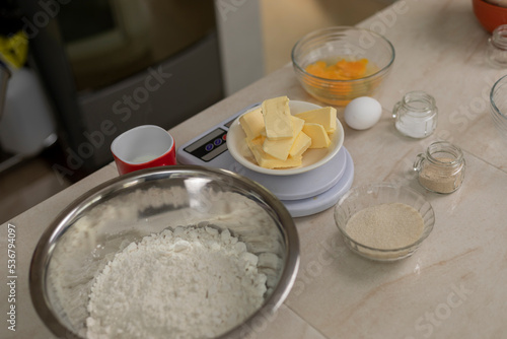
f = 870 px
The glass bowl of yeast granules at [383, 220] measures 4.3 inches across.
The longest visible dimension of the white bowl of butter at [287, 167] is 5.0 inches.
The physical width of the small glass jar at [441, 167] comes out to 2.2 inches.
